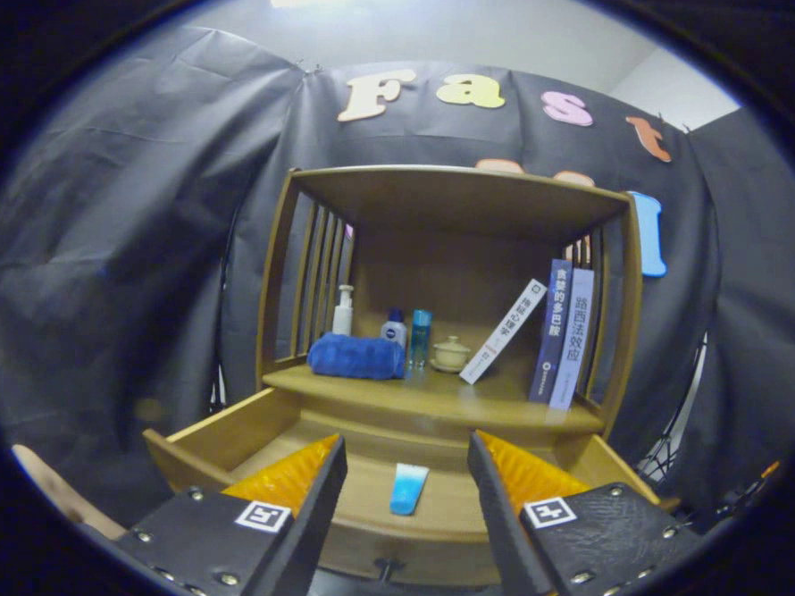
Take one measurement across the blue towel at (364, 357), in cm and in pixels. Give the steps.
Real span ≈ 16.8 cm
Edges: (309, 352), (404, 361)
Apparent span = sqrt((404 - 309)^2 + (361 - 352)^2) = 95 px
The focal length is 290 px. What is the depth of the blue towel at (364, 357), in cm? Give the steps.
Distance from the camera = focal length * real span / apparent span = 290 * 16.8 / 95 = 51.3 cm
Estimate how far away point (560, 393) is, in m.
0.412
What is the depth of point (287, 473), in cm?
9.4
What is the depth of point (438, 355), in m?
0.626
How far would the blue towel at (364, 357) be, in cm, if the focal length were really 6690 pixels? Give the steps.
Distance from the camera = focal length * real span / apparent span = 6690 * 16.8 / 95 = 1183.1 cm
